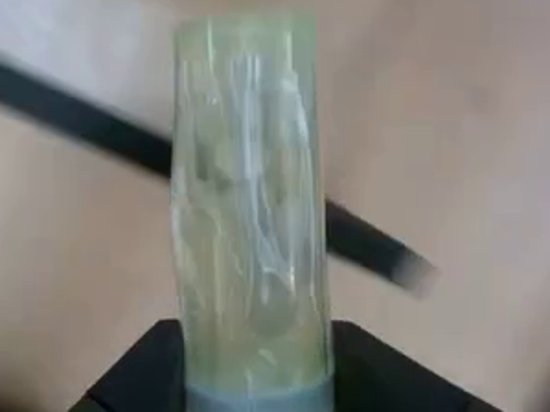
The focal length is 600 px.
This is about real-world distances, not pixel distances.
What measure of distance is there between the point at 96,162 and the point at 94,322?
0.308 feet

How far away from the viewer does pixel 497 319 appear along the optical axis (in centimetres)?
39.6

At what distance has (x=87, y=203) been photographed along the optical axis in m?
0.328

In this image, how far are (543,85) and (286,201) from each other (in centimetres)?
33.2

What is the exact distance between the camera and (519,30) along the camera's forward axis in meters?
0.369

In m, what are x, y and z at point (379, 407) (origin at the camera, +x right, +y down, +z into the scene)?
(0.013, 0.026, 0.078)

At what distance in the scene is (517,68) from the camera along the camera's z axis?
372mm

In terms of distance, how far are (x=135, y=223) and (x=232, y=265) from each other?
0.255 meters

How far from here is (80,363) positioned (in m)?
0.340

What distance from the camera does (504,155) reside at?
379mm

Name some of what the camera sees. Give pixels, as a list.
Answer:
- pale yellowish see-through bottle (251,190)

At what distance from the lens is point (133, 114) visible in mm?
284

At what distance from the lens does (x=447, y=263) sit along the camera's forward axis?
1.253ft

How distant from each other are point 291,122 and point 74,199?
0.260 m

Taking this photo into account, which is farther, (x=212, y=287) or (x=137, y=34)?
(x=137, y=34)

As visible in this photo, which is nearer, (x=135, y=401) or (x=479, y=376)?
(x=135, y=401)

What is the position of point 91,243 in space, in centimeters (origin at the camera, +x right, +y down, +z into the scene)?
(-10.6, 2.1, 33.2)

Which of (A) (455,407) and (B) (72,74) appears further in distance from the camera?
(B) (72,74)
